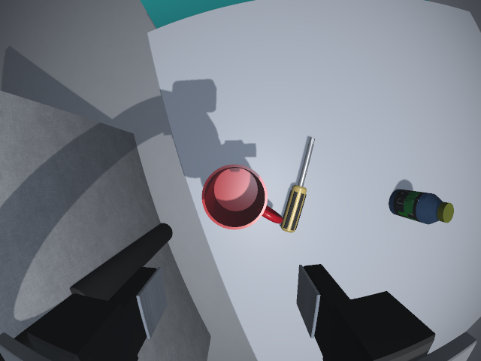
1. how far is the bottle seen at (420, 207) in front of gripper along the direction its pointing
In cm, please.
18.4 cm.
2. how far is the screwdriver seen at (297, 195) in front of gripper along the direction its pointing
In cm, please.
25.0 cm.
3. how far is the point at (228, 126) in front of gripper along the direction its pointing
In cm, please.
27.6 cm.
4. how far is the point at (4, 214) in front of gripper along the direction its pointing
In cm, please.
15.6 cm.
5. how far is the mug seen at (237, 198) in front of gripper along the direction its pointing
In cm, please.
27.0 cm.
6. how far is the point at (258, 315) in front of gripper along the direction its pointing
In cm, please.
27.1 cm.
